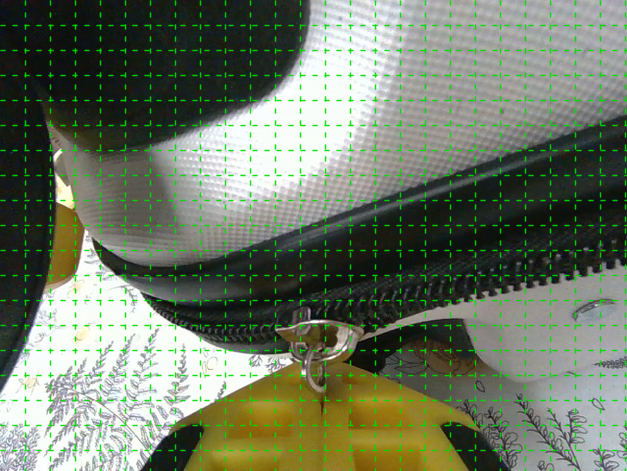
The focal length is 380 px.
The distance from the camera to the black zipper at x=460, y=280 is 6.2 cm.
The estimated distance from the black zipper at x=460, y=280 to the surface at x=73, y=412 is 25.5 cm.
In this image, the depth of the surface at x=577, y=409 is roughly 13.2 cm.
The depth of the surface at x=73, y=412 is 22.6 cm.
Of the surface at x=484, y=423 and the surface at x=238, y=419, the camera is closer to the surface at x=238, y=419.
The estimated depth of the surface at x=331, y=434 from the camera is 6.1 cm.
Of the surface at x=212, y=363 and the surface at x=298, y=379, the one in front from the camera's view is the surface at x=298, y=379.
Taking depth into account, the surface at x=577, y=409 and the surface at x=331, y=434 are 11.7 cm apart.
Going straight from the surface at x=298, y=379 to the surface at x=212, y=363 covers 14.3 cm.
